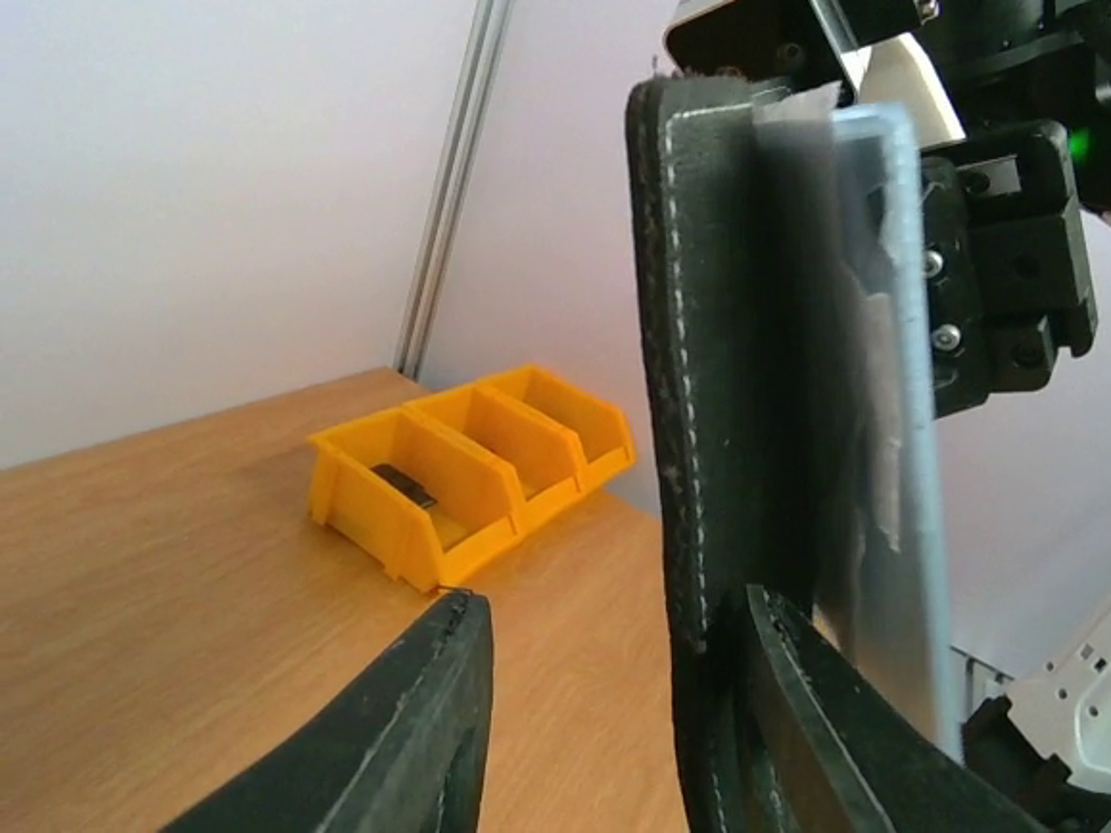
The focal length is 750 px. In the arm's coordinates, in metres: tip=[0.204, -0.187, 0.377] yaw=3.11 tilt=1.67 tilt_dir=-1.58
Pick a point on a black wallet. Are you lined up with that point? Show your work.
Black wallet: at (710, 354)
Spot straight below the gripper: (613, 632)
Offset right in the picture ≈ 0.003 m
Offset up in the picture ≈ 0.012 m
Picture right, in the arm's axes = (cos(yaw), sin(yaw)) = (cos(3.11), sin(3.11)) = (-1.000, 0.032)
Picture up, in the arm's axes = (-sin(yaw), cos(yaw)) = (-0.032, -1.000)
Move = offset right × picture right + offset up × picture up = 0.003 × (-1.000, 0.032) + 0.012 × (-0.032, -1.000) = (-0.003, -0.012) m
Goal = tip + move = (0.204, -0.187) + (-0.003, -0.012) = (0.201, -0.199) m
Length of the move = √((-0.003)² + (-0.012)²) = 0.012 m
Lined up (within 0.02 m)? 0.012 < 0.02, so yes
